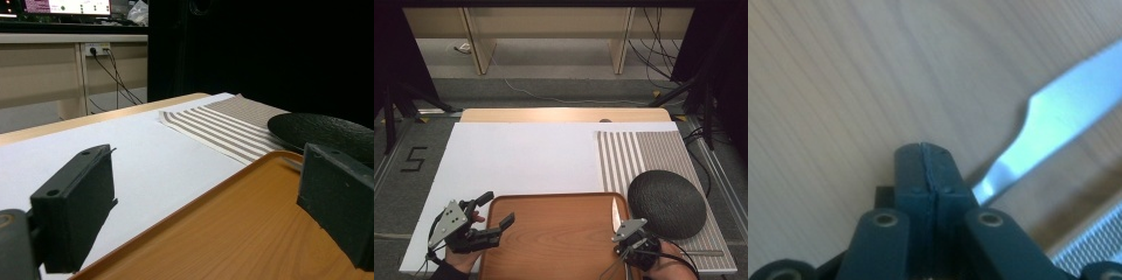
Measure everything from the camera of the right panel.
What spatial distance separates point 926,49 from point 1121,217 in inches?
3.91

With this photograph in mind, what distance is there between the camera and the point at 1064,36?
135 millimetres

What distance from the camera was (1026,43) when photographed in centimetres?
13.2

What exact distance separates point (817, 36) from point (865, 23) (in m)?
0.02

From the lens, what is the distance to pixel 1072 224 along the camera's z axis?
12.6 centimetres

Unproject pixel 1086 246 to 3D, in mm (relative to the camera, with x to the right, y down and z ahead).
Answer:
(57, 40, 126)

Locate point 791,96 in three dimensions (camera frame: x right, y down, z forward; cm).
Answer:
(-5.4, -1.6, 11.1)

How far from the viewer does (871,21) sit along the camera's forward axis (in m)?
0.12

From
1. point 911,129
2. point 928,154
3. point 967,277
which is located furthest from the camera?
point 911,129

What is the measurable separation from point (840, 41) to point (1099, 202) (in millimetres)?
118

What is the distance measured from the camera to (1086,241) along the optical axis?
12.6 centimetres

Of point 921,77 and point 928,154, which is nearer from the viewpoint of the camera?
point 928,154

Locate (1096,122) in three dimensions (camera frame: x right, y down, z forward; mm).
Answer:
(63, -7, 132)

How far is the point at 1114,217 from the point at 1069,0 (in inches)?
3.50

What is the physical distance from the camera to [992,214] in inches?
2.93

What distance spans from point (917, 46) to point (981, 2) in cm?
3.3

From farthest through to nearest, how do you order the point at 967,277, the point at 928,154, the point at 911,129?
the point at 911,129 → the point at 928,154 → the point at 967,277

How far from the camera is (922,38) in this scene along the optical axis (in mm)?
124

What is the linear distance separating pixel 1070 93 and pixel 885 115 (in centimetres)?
7.3

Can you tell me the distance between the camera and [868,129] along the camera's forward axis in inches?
4.53

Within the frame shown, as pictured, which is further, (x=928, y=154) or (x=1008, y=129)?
(x=1008, y=129)

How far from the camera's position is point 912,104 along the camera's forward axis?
11.9 centimetres

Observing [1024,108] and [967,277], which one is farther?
[1024,108]
